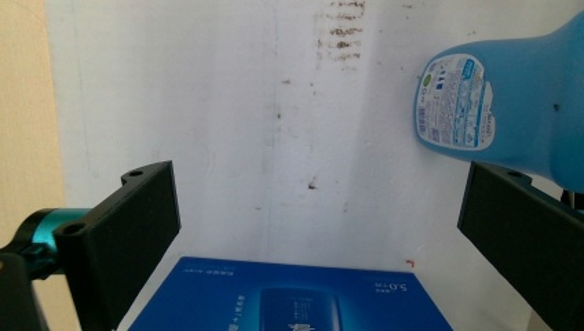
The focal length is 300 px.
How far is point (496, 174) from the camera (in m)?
0.086
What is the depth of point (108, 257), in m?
0.064
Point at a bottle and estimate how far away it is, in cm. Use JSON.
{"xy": [510, 109], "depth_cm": 16.1}
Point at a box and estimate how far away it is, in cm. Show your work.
Location: (288, 295)
Endpoints: (154, 294), (426, 294)
Size in pixels = 426 - 154 = 272 px
True size ≈ 24.3 cm
Distance from the camera = focal length × true size / size in pixels = 300 × 24.3 / 272 = 26.8 cm
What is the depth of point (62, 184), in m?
0.295
